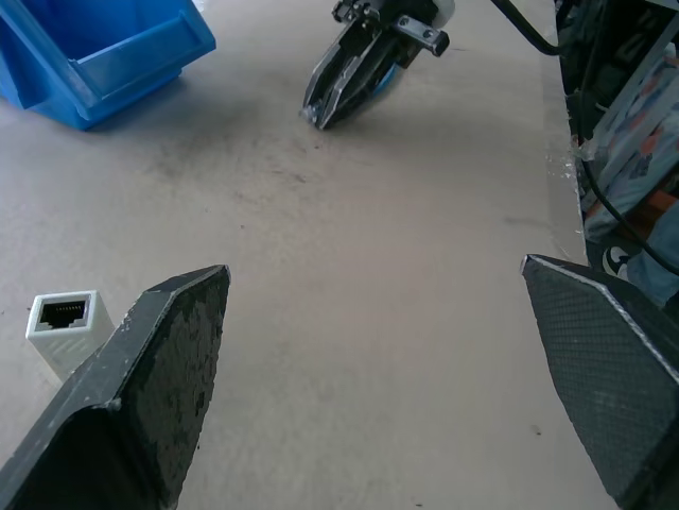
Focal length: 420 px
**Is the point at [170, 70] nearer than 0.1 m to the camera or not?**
No

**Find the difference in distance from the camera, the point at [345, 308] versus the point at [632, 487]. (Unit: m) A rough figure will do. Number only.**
0.13

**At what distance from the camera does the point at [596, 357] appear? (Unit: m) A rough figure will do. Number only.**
0.07

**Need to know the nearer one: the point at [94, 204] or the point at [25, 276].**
point at [25, 276]

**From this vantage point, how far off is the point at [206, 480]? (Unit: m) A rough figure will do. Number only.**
0.14

